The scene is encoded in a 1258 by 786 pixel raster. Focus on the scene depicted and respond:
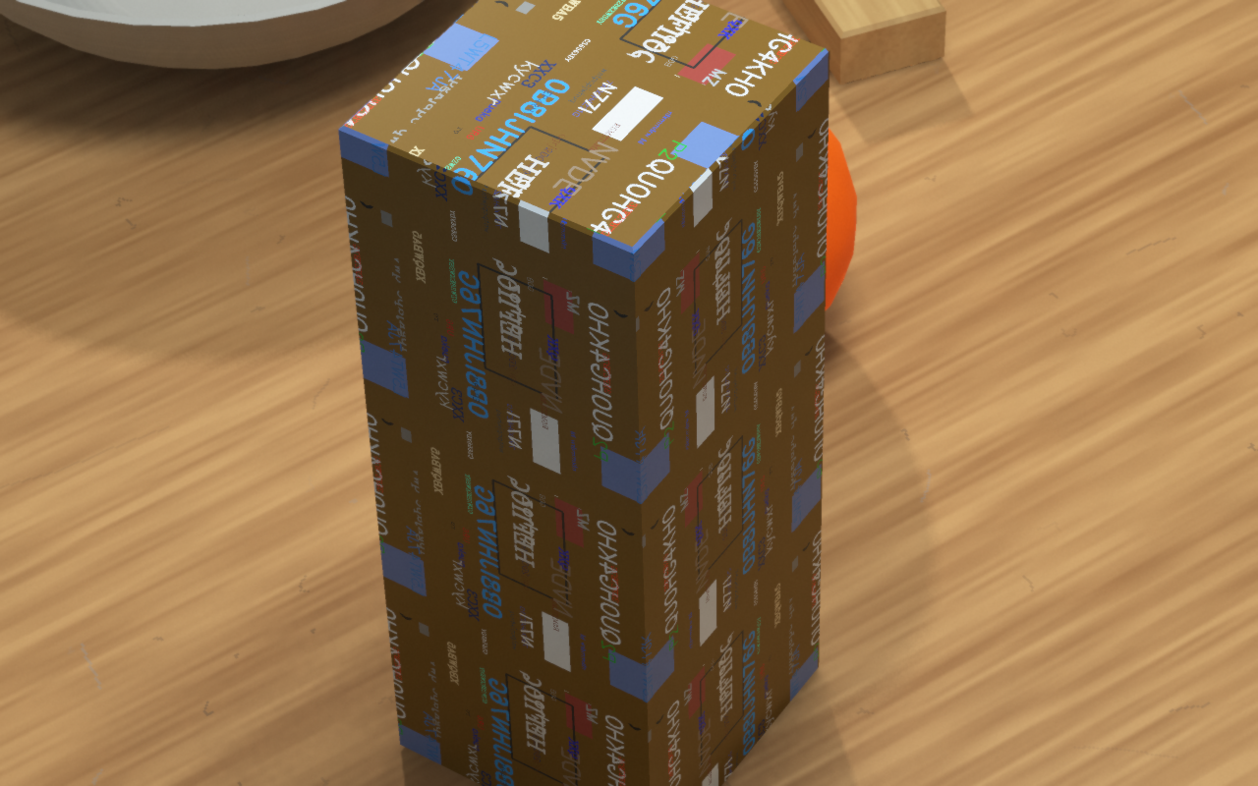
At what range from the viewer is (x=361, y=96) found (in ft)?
3.335

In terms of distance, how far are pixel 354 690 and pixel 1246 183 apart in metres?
0.284

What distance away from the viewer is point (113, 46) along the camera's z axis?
979 millimetres

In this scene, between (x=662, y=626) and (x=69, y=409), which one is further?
(x=69, y=409)

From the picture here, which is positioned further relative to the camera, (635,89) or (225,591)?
(225,591)

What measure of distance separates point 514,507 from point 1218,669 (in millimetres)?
189

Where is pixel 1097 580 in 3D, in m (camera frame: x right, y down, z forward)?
(0.110, 0.044, 0.882)

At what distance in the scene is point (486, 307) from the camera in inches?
28.76

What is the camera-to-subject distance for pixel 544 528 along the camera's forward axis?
765 millimetres

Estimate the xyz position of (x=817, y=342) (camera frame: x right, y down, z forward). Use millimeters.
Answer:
(40, -11, 788)

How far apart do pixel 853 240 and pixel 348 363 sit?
0.131m

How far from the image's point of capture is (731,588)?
2.621ft

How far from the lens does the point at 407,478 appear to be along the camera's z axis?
782 mm

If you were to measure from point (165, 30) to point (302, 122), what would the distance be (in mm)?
58

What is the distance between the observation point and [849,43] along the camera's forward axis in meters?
1.005

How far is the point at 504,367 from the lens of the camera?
2.425 ft

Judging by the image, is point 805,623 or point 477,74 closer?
point 477,74
